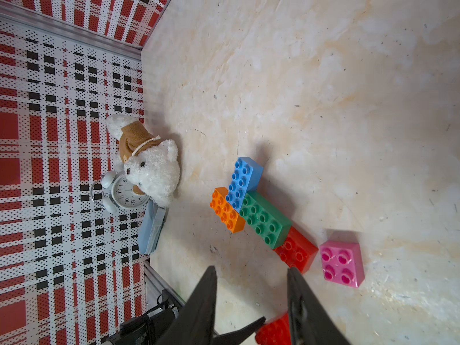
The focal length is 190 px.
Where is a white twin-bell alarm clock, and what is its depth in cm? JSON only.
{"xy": [119, 197], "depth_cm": 55.7}
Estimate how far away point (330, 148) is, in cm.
20.5
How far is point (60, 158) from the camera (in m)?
0.597
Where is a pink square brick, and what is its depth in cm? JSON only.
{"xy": [340, 254], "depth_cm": 17.8}
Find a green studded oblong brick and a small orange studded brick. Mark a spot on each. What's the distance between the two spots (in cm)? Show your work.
Green studded oblong brick: at (271, 224), depth ≈ 21.6 cm
Small orange studded brick: at (231, 218), depth ≈ 27.1 cm
Difference across the image ≈ 5.0 cm
Depth difference = 27.1 - 21.6 = 5.5 cm
Total distance = √(difference across the image² + depth difference²) = √(5.0² + 5.5²) = 7.4 cm
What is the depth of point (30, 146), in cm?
55.3
